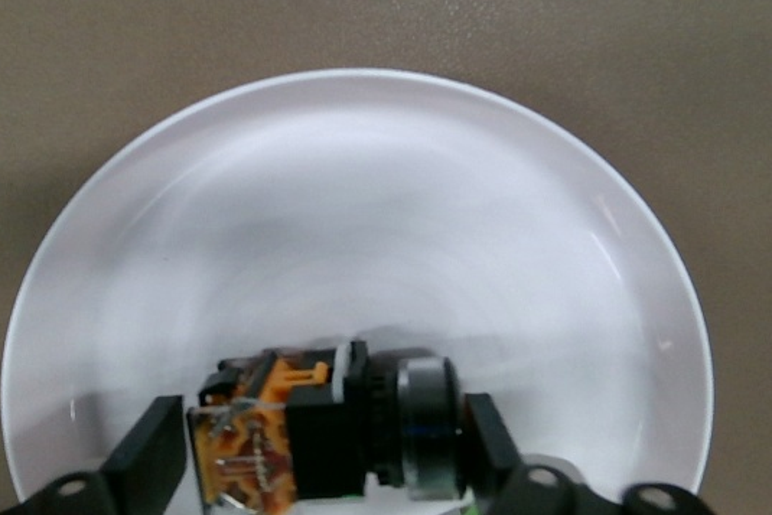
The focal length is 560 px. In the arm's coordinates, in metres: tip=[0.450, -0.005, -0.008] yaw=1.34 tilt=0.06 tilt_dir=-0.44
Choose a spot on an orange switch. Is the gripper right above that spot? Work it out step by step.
Orange switch: pixel (313, 437)
Spot straight below the gripper: (322, 411)
Gap right in the picture ≈ 0.000 m
Gap up in the picture ≈ 0.010 m (as if seen from straight overhead; perspective puts the point's pixel below the landing spot)
Picture right, in the arm's axes = (cos(yaw), sin(yaw)) = (cos(1.34), sin(1.34)) = (0.229, 0.973)
Picture up, in the arm's axes = (-sin(yaw), cos(yaw)) = (-0.973, 0.229)
Move = gap right × picture right + gap up × picture up = 0.000 × (0.229, 0.973) + 0.010 × (-0.973, 0.229) = (-0.010, 0.002) m
Target = tip + move = (0.450, -0.005) + (-0.010, 0.002) = (0.440, -0.003) m
Distance to move = √((-0.010)² + 0.002²) = 0.010 m
Lined up (within 0.02 m)? 0.010 < 0.02, so yes
